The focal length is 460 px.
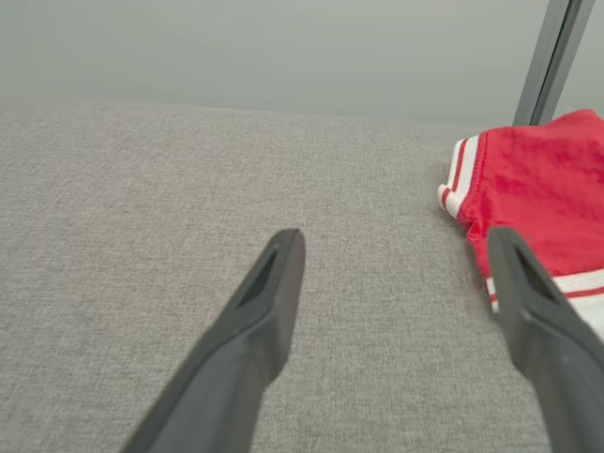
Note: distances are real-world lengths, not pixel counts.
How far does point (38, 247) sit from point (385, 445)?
192mm

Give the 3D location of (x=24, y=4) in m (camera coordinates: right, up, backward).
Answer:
(-0.353, 0.288, -0.662)

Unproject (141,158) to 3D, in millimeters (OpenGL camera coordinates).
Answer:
(-102, 45, -329)

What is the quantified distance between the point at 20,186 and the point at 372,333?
0.741ft

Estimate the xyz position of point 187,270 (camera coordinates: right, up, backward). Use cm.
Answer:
(-5.3, -2.1, -23.8)

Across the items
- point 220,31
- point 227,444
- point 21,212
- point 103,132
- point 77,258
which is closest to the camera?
point 227,444

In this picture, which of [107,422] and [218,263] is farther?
[218,263]

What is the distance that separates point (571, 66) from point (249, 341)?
0.730 m

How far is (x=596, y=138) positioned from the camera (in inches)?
9.52

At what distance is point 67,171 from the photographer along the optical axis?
0.316 m

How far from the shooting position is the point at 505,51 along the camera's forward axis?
2.012 feet

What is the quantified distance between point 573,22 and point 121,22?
2.045 feet

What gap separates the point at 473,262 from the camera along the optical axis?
0.234m

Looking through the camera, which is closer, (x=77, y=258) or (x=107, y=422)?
(x=107, y=422)

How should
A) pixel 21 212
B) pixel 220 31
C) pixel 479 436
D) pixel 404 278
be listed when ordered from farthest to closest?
pixel 220 31 > pixel 21 212 > pixel 404 278 > pixel 479 436

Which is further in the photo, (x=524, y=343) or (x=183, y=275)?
(x=183, y=275)

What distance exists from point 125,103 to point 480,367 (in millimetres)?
368

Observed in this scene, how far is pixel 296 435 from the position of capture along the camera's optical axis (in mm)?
170

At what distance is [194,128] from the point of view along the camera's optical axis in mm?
381

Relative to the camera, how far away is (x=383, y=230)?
0.843ft

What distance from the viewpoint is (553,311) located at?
0.072m

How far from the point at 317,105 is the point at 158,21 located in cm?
23.4

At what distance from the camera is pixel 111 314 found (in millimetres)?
218
